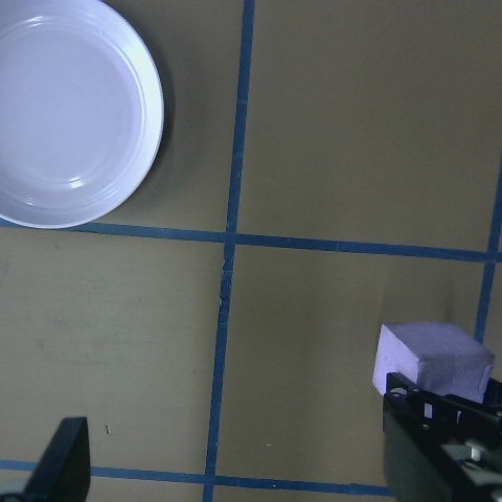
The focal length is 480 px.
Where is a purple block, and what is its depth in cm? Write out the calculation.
Pixel: (435, 355)
Opposite edges: (376, 355), (493, 365)
Size in pixels = √((493 − 376)² + (365 − 355)²) = 117 px
Real size ≈ 9.7 cm
Distance from the camera = focal length × real size / size in pixels = 480 × 9.7 / 117 = 39.8 cm
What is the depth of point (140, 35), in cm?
42.3
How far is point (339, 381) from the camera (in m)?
0.460
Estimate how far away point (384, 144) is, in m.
0.432
